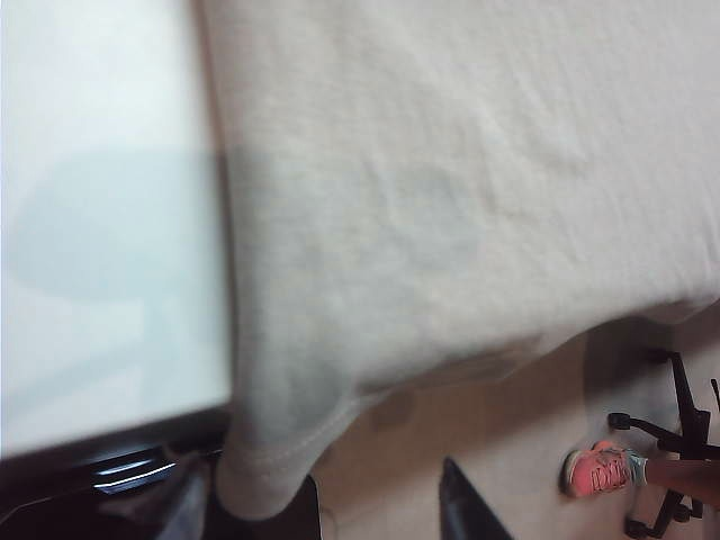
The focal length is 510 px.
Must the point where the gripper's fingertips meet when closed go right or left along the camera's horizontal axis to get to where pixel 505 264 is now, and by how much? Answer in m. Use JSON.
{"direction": "right", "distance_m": 0.050}

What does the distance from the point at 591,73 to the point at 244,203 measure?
0.524 feet

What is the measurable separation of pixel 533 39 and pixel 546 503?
1451mm

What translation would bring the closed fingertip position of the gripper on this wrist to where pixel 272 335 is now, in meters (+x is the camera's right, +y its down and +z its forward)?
(-0.009, -0.025, 0.003)

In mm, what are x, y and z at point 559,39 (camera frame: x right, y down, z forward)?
(68, -83, 185)

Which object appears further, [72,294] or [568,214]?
[568,214]

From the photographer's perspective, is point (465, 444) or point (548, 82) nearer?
point (548, 82)

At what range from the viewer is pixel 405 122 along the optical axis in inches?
5.18

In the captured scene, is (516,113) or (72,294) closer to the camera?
(72,294)

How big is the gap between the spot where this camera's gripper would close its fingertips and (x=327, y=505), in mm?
972

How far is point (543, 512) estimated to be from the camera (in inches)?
53.71

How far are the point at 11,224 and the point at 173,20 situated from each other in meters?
0.047

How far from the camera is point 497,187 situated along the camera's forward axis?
15.5cm

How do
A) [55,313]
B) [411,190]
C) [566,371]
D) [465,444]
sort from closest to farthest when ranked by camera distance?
[55,313], [411,190], [465,444], [566,371]

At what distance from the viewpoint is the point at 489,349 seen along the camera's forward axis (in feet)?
0.493

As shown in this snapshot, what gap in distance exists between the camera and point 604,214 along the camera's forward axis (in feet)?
0.648

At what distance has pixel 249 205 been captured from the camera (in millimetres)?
101

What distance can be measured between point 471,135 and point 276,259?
3.03 inches

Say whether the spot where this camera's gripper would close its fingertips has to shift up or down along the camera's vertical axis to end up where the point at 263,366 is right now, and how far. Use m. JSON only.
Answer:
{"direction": "up", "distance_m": 0.020}

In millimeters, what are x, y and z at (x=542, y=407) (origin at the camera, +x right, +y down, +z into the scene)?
(471, 371, 1394)

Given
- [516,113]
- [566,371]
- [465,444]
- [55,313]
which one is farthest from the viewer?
[566,371]

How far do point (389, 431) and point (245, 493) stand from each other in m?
1.005

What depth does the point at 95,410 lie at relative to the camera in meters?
0.083

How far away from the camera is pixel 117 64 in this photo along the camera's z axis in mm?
89

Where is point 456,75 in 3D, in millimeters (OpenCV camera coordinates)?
(25, -56, 146)

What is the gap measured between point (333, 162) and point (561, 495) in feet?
5.103

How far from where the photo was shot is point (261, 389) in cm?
9.8
